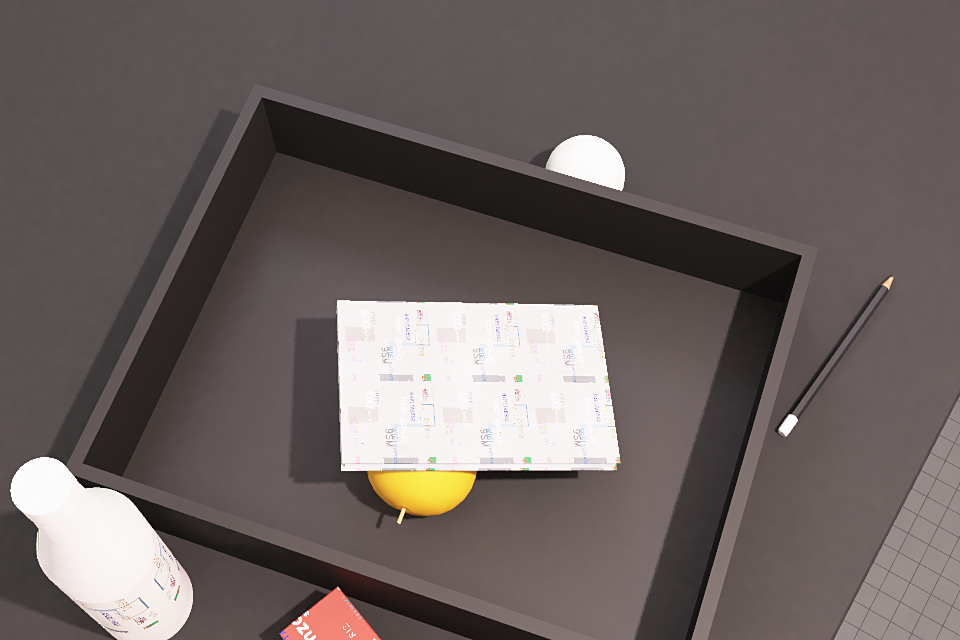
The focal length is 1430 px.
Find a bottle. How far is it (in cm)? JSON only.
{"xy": [103, 553], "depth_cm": 76.7}
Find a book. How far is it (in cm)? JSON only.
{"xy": [473, 387], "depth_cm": 89.8}
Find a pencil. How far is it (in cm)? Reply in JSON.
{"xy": [835, 358], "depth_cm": 97.6}
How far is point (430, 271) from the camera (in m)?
1.013
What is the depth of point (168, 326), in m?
0.951
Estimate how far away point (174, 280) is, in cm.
93.7
